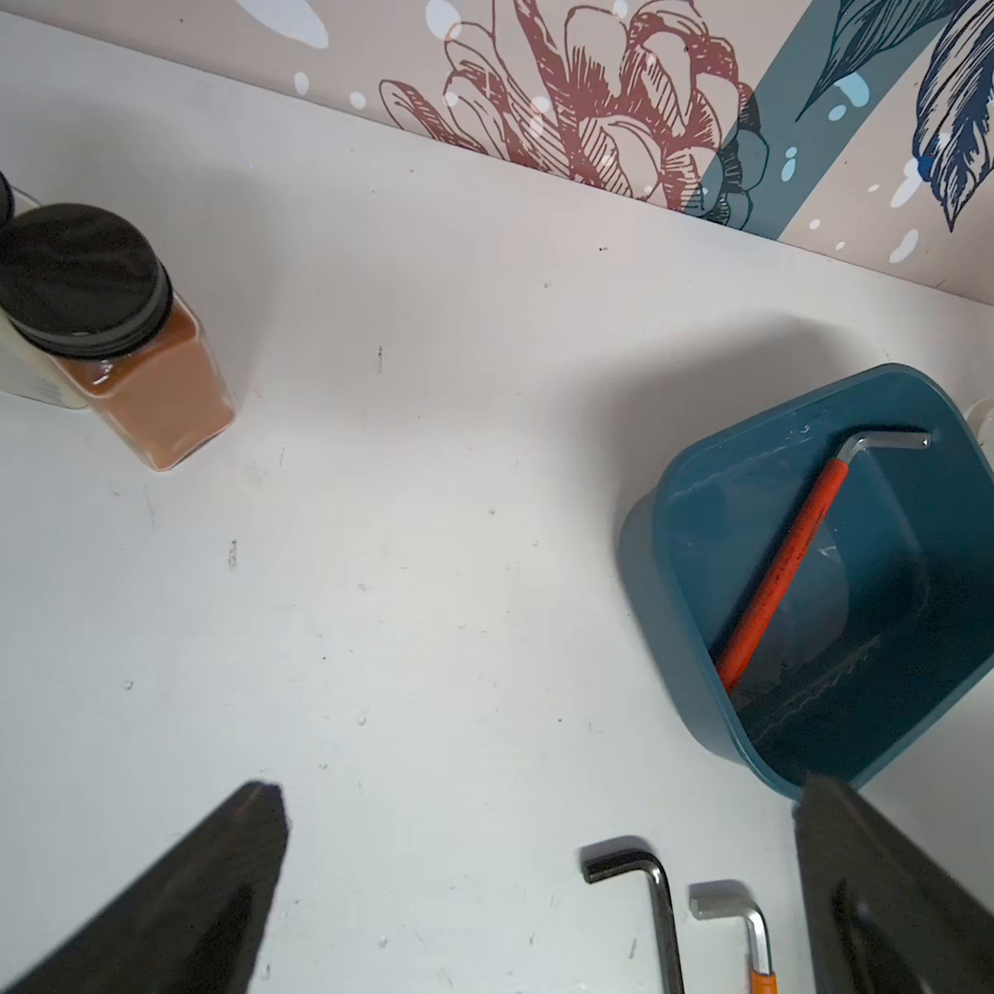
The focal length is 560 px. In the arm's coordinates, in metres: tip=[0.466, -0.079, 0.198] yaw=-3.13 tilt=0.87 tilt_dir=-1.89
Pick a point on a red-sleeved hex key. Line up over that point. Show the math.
Red-sleeved hex key: at (788, 561)
Going straight down, the gripper lands at: (407, 736)
Gap right in the picture ~ 0.215 m
Gap up in the picture ~ 0.087 m
Picture right, in the arm's axes = (cos(yaw), sin(yaw)) = (cos(-3.13), sin(-3.13)) = (-1.000, -0.012)
Picture up, in the arm's axes = (-sin(yaw), cos(yaw)) = (0.012, -1.000)
Move = gap right * picture right + gap up * picture up = 0.215 * (-1.000, -0.012) + 0.087 * (0.012, -1.000) = (-0.214, -0.090) m
New position = tip + move = (0.466, -0.079) + (-0.214, -0.090) = (0.252, -0.169) m
Length of the move = sqrt((-0.214)**2 + (-0.090)**2) = 0.232 m
Already lined up (within 0.02 m)? 0.232 >= 0.02, so no
